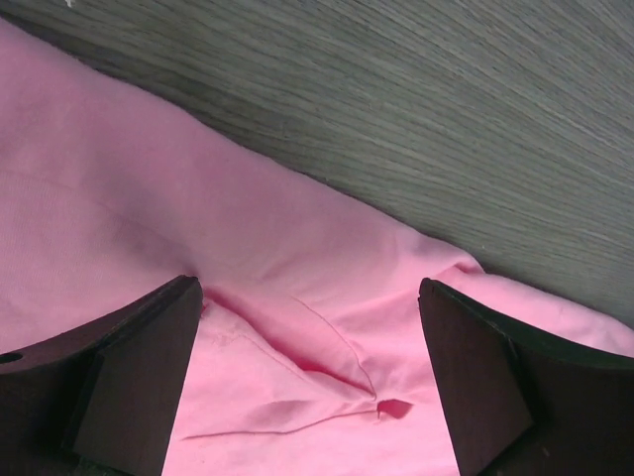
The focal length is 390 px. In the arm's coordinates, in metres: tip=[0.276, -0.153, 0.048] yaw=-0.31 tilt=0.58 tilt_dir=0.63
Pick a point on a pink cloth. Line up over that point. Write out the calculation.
Pink cloth: at (124, 197)
Where the gripper would land: (297, 271)
Offset right in the picture ≈ -0.059 m
Offset up in the picture ≈ 0.037 m
Picture right, in the arm's axes = (cos(yaw), sin(yaw)) = (cos(-0.31), sin(-0.31)) = (0.952, -0.305)
Picture up, in the arm's axes = (-sin(yaw), cos(yaw)) = (0.305, 0.952)
Move = offset right · picture right + offset up · picture up = -0.059 · (0.952, -0.305) + 0.037 · (0.305, 0.952) = (-0.045, 0.053) m
New position = tip + move = (0.276, -0.153) + (-0.045, 0.053) = (0.231, -0.100) m
Distance to move = √((-0.045)² + 0.053²) = 0.070 m
Already lined up (within 0.02 m)? 0.070 ≥ 0.02, so no
